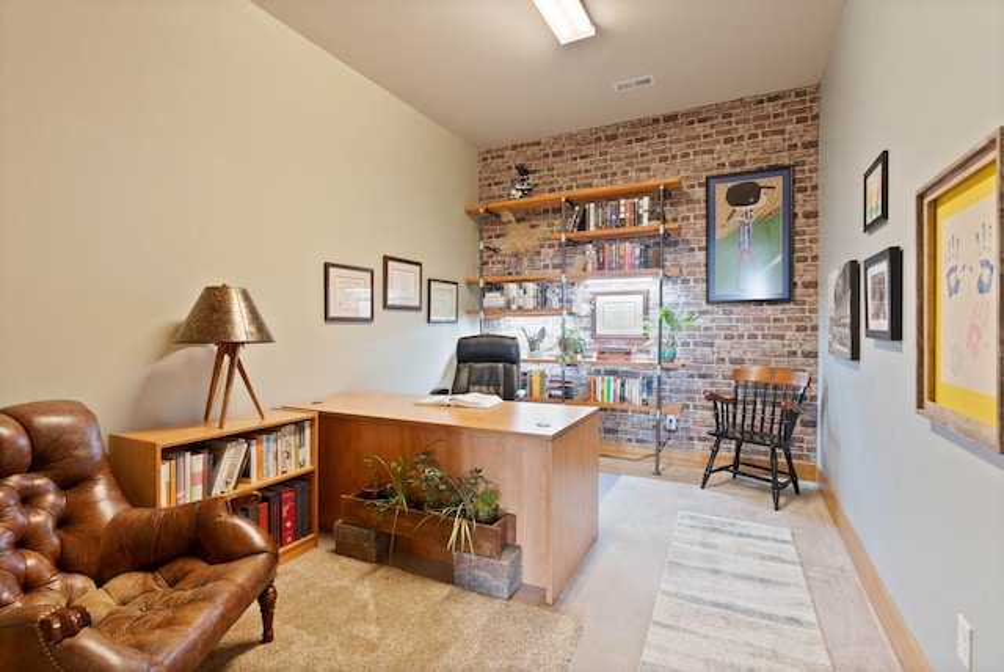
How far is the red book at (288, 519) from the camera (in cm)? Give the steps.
Edges: (286, 485), (288, 545)
True size ≈ 32.0 cm
Apparent size = √((288 - 286)² + (545 - 485)²) = 60 px
Focal length ≈ 480 px
Depth = focal length × true size / apparent size = 480 × 32.0 / 60 = 256.0 cm
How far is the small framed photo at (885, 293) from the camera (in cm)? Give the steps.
Edges: (888, 247), (888, 341)
True size ≈ 38.6 cm
Apparent size = 341 - 247 = 94 px
Depth = focal length × true size / apparent size = 480 × 38.6 / 94 = 197.1 cm
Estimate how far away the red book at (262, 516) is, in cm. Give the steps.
Edges: (263, 500), (263, 529)
True size ≈ 14.8 cm
Apparent size = 529 - 500 = 29 px
Depth = focal length × true size / apparent size = 480 × 14.8 / 29 = 245.0 cm
